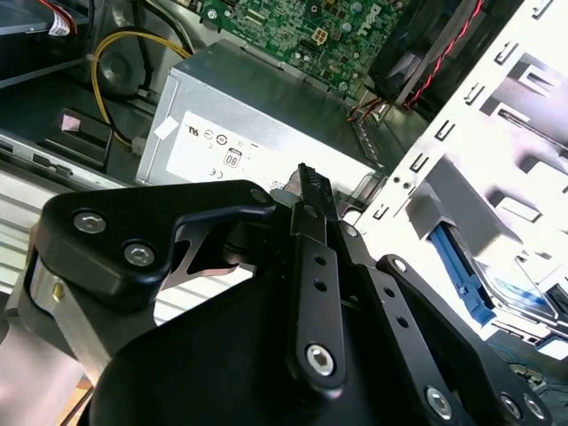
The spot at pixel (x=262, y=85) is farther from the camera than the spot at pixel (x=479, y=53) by 7.9 centimetres.
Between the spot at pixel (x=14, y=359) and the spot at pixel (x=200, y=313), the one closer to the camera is the spot at pixel (x=200, y=313).
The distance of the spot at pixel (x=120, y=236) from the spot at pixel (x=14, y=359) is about 43.6 centimetres.
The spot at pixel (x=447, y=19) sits 19.0 centimetres from the camera.
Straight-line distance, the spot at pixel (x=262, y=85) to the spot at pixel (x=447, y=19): 12.1 centimetres.
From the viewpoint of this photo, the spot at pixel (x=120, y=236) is 7.5 centimetres away.
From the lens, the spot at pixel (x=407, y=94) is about 19.1 centimetres away.
